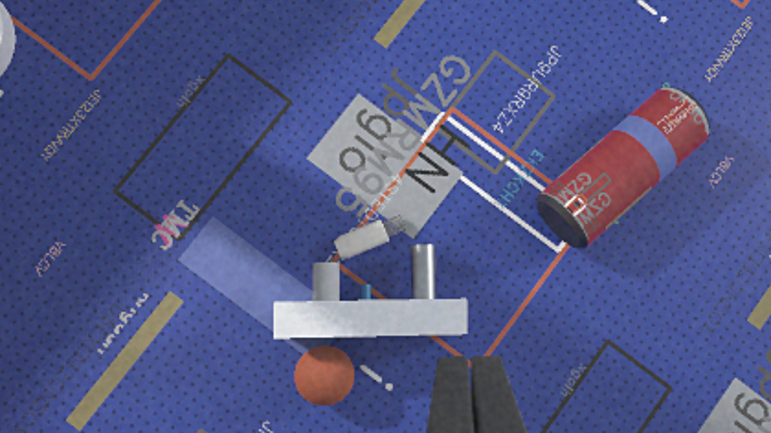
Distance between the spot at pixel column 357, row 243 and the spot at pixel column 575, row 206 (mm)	162 mm
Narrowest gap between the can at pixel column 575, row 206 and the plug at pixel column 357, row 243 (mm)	100 mm
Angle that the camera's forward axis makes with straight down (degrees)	10°
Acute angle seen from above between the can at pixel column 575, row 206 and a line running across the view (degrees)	41°
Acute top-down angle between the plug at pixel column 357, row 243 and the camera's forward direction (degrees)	70°
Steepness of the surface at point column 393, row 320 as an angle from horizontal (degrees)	0°
